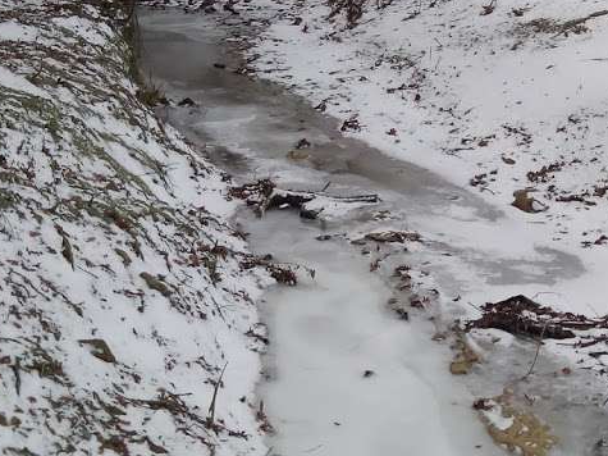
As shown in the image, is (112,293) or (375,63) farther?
(375,63)

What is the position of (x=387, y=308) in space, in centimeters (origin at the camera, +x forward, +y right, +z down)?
(614, 65, 61)

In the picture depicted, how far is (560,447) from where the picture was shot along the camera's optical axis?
477 centimetres

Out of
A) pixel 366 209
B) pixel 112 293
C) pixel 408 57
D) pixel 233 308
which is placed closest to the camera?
pixel 112 293

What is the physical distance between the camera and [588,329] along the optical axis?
19.1ft

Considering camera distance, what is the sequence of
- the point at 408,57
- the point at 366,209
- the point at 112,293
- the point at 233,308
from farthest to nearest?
the point at 408,57, the point at 366,209, the point at 233,308, the point at 112,293

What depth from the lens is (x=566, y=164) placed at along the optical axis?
860cm

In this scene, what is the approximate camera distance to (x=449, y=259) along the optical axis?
22.6ft

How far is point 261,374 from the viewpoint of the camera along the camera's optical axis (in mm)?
5265

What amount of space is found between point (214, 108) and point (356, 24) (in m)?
4.69

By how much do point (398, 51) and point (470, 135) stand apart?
11.3 ft

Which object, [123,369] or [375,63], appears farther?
[375,63]

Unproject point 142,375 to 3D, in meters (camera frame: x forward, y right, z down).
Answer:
(4.38, -0.90, 0.81)

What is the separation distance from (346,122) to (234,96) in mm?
1993

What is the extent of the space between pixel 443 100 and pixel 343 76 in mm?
2109

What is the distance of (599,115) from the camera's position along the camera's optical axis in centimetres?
897

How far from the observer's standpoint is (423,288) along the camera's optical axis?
20.8 ft

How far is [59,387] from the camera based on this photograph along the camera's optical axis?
372 cm

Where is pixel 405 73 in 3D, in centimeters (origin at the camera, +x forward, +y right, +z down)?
(1216, 159, -245)

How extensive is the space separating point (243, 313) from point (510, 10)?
8.36 m

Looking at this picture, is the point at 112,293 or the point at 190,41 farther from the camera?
the point at 190,41

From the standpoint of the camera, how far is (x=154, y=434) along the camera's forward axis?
3897 mm

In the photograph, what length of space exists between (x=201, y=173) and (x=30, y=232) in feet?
12.5
